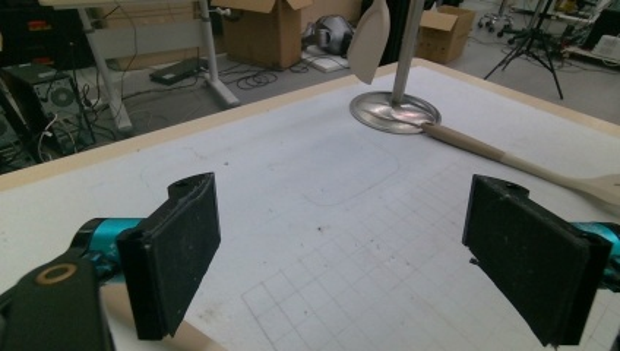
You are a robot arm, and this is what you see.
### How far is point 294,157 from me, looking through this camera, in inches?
I'd say 16.3 in.

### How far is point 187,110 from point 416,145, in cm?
approx 165.6 cm

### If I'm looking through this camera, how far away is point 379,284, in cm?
About 27.0 cm from the camera.

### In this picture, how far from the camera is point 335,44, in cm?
249.8 cm.

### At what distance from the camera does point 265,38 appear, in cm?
That's 224.0 cm.

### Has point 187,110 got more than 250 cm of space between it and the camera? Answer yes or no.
no

